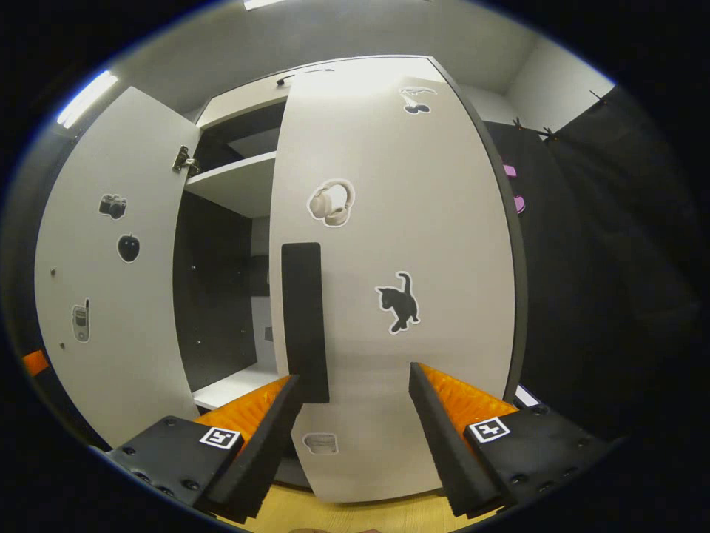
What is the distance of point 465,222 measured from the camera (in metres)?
0.200

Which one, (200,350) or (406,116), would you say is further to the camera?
(200,350)

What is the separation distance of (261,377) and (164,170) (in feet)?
1.593

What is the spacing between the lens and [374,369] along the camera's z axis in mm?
186

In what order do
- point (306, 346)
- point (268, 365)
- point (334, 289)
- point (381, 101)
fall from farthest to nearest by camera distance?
1. point (268, 365)
2. point (381, 101)
3. point (334, 289)
4. point (306, 346)

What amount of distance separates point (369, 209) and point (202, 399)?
421 millimetres

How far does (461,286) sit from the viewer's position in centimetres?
19.3

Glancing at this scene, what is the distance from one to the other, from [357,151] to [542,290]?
73.4cm

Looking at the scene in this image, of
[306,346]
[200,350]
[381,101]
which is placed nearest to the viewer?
[306,346]

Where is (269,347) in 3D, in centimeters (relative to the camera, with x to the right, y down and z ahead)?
(-20.5, 22.1, 51.0)

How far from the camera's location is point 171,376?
0.245m

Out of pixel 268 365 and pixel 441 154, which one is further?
pixel 268 365

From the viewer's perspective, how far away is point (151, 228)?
0.801 feet

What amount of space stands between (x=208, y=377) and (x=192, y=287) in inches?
7.86

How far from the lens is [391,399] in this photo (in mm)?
182

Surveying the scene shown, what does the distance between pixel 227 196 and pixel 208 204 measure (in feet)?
0.146

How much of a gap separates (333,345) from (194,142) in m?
0.452

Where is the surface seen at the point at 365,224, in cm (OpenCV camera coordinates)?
(0.9, -4.1, 20.3)

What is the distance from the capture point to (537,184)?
0.632m

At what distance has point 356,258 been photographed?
19.9cm

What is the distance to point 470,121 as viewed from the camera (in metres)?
0.217

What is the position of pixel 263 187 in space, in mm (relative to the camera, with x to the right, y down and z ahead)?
(-159, -159, 372)

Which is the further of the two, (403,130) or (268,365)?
(268,365)
